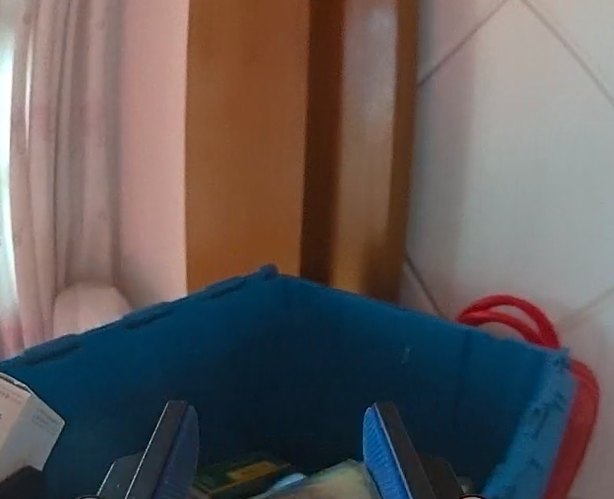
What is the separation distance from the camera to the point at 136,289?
1.437 m

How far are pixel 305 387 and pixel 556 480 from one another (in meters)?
0.371

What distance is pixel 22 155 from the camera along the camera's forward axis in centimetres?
109.6

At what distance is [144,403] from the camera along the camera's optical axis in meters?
0.476

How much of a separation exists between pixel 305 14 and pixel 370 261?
1.254ft

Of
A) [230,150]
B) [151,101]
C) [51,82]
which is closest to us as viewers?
[230,150]

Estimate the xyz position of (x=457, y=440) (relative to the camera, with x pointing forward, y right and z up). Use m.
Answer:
(0.540, 0.182, -0.223)

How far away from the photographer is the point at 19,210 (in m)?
1.112

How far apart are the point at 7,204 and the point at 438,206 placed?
1028 mm

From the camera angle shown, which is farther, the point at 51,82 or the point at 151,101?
the point at 151,101

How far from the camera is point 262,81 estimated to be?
0.753 metres

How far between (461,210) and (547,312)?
20.2cm

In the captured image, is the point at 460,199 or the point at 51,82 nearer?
the point at 460,199

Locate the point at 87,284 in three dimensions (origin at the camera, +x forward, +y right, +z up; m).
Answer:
(1.320, -0.625, -0.094)

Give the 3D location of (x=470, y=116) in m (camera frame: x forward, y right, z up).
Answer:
(0.698, 0.246, 0.201)

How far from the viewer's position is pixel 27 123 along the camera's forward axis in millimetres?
1099

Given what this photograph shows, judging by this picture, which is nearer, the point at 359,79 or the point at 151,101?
the point at 359,79

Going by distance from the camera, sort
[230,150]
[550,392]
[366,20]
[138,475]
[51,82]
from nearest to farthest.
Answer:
[138,475], [550,392], [366,20], [230,150], [51,82]

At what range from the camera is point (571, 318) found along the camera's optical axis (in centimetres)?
63.9

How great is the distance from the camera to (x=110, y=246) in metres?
1.435

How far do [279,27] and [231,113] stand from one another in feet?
0.569

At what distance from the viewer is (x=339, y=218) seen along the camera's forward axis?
0.762 m

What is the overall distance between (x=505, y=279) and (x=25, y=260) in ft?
3.670
